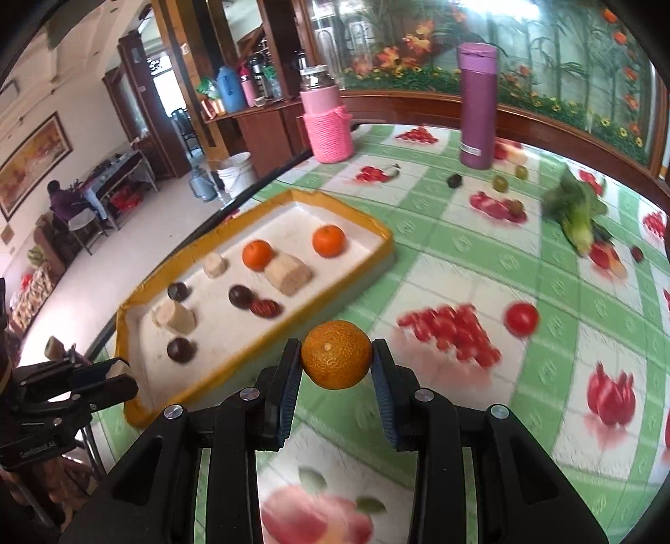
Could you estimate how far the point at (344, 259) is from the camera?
~274 mm

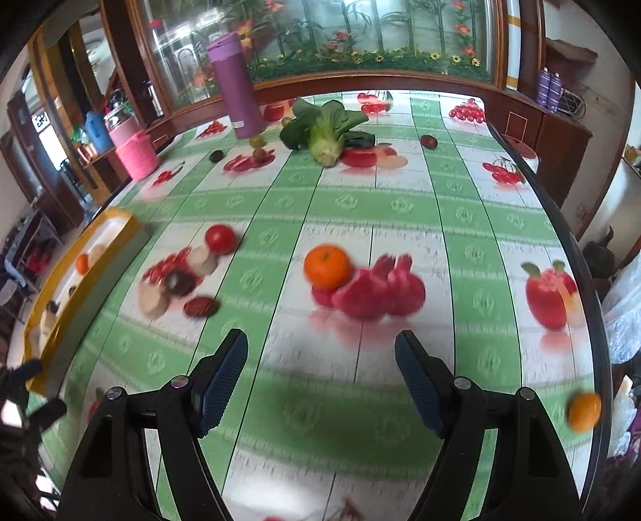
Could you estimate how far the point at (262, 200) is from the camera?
~275 mm

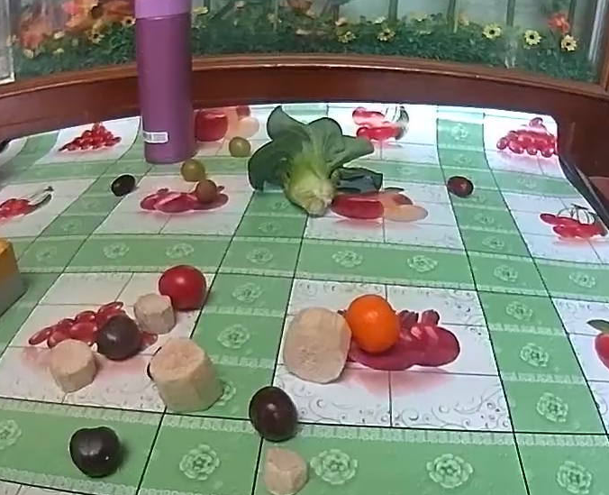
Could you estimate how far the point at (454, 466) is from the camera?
~254 mm

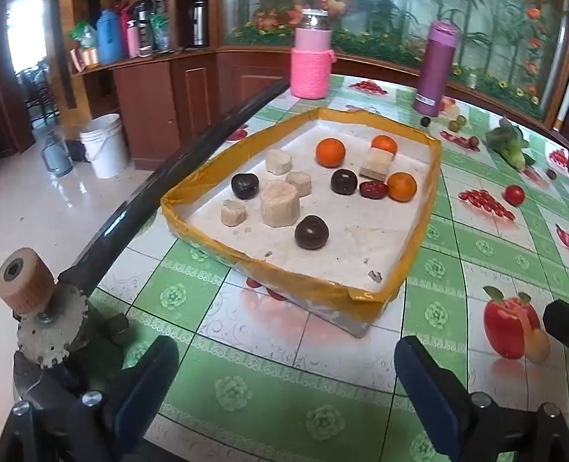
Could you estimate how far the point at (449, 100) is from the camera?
~576 mm

